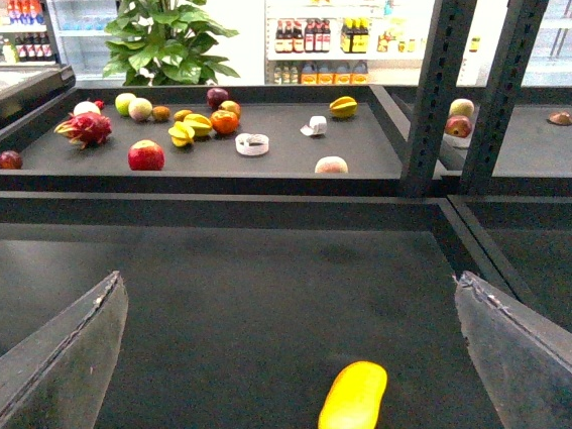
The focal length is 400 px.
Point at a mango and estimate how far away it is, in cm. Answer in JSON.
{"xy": [355, 397], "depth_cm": 47.7}
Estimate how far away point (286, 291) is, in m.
0.689
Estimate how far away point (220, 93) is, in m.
1.442
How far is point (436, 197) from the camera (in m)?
0.825
